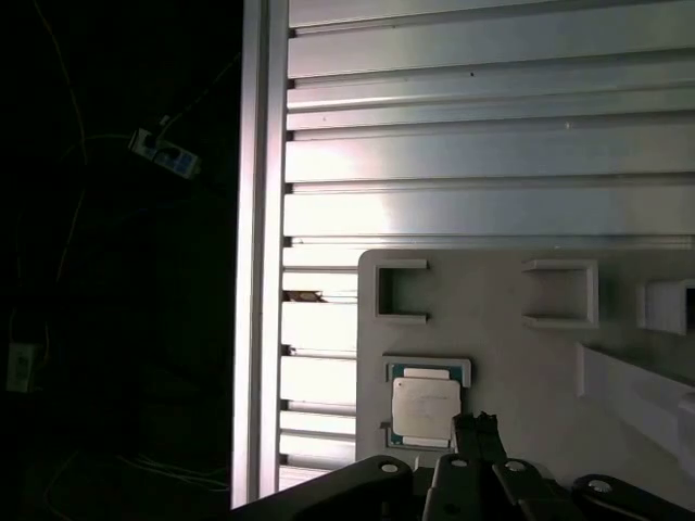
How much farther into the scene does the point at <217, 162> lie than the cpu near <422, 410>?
It's 95.5 cm farther away.
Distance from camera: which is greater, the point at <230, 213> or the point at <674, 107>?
The point at <230, 213> sits farther back.
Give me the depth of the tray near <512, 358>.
About 27.5 cm from the camera.
